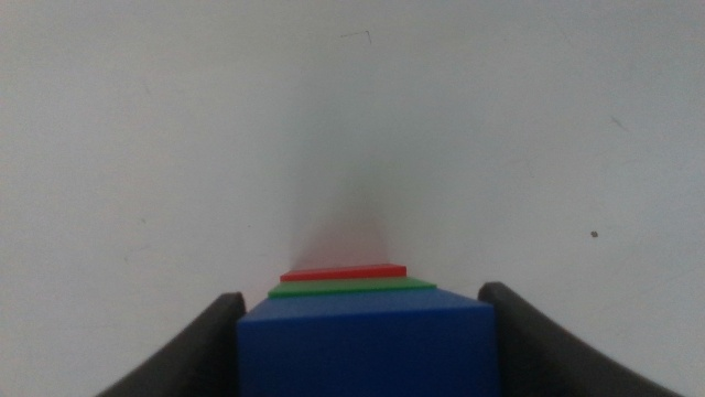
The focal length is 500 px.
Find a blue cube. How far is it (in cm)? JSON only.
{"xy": [388, 343], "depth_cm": 10.4}
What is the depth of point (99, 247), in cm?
24.6
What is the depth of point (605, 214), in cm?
25.5
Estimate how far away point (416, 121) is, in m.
0.259
